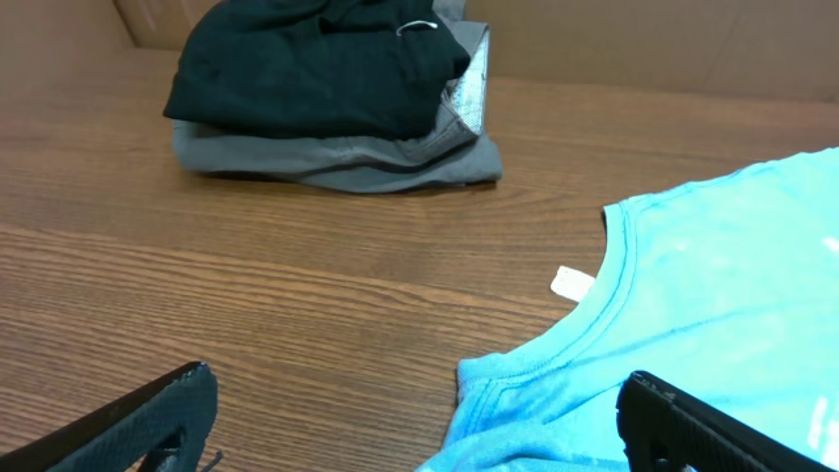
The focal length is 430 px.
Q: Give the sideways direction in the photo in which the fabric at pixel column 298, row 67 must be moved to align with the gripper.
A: right
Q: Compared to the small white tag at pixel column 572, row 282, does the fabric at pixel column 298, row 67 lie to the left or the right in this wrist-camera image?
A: left
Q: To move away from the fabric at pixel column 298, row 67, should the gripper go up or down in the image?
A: down
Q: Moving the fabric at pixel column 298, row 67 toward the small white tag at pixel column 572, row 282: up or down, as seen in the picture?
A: down
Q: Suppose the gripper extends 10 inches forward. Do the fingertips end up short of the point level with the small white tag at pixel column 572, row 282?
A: no
